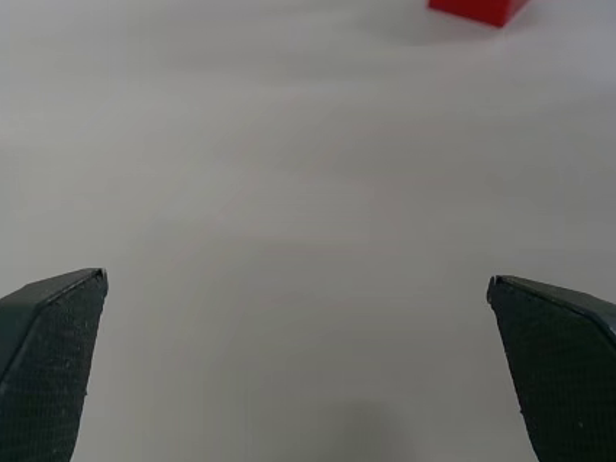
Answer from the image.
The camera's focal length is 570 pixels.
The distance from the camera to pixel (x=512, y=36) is 23.1 cm.
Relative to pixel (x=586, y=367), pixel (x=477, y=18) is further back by 16.9 cm.
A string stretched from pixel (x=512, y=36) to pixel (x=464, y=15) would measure 2.6 cm.
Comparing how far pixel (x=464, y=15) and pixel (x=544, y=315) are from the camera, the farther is pixel (x=464, y=15).
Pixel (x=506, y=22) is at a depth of 24.1 cm.
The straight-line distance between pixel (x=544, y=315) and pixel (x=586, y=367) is 1.1 cm.
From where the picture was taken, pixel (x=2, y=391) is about 5.8 cm away.
